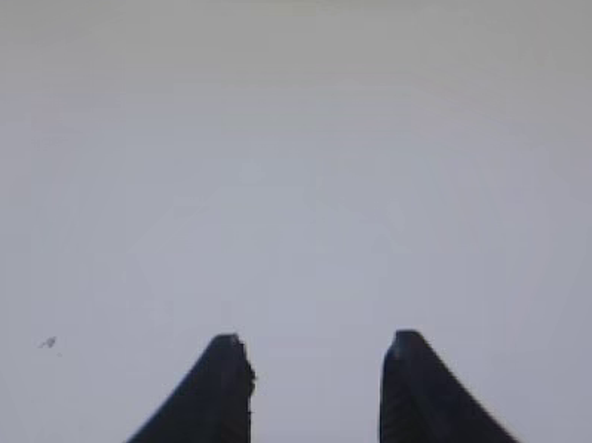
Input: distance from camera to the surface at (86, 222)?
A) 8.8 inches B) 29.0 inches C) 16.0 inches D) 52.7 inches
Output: C
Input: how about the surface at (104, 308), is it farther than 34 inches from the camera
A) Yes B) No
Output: B
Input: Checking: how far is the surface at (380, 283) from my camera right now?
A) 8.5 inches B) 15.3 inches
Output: B
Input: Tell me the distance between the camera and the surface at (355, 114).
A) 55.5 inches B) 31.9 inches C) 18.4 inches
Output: C
